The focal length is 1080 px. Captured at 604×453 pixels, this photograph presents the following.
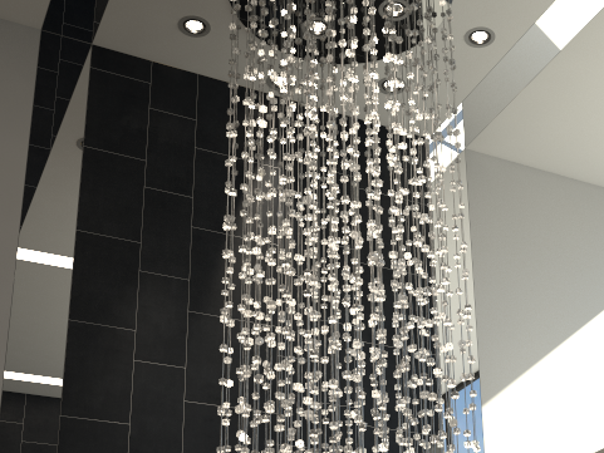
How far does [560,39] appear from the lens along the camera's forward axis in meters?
6.83

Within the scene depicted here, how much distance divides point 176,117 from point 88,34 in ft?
2.25

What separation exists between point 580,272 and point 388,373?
1.92 meters

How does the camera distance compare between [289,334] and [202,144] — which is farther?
[202,144]

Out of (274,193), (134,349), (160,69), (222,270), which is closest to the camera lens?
(274,193)

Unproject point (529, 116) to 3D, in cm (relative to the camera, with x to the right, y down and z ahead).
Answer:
(157, -76, 753)

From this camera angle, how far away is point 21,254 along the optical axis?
243 inches

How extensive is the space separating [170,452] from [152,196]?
1.58m

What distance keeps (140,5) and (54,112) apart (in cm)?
79

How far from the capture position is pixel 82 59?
6934 mm

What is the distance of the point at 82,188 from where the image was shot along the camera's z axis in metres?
6.52

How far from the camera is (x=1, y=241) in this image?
6.17m

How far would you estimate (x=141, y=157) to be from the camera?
6771 millimetres

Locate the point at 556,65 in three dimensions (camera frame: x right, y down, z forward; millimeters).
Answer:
(1646, -1028, 7054)

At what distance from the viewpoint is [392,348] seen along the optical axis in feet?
22.4

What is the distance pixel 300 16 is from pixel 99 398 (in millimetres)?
2544

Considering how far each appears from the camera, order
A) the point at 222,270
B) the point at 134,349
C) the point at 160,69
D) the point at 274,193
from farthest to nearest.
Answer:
1. the point at 160,69
2. the point at 222,270
3. the point at 134,349
4. the point at 274,193

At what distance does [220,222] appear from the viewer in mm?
6776

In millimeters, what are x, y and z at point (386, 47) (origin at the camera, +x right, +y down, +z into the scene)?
(499, -1023, 6471)

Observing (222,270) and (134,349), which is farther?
(222,270)

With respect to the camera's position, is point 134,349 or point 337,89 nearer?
point 134,349

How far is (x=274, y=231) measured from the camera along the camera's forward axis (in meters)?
5.33

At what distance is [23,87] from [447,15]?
252 cm
